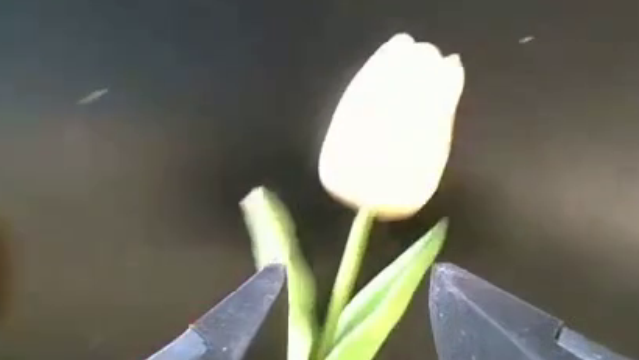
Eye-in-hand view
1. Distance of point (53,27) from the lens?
155 mm
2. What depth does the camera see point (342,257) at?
164 mm
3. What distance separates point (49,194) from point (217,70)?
67 mm
